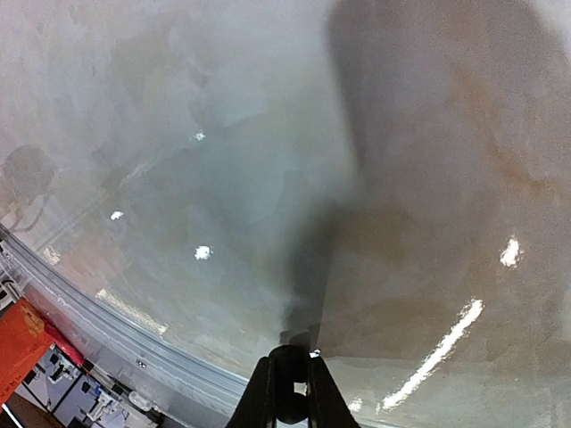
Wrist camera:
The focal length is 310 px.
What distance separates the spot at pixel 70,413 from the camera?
90.7 inches

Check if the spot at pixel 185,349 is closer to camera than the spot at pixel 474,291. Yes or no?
No

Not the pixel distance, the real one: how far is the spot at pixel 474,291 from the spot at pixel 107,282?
6.7 inches

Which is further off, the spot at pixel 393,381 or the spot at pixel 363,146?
The spot at pixel 393,381

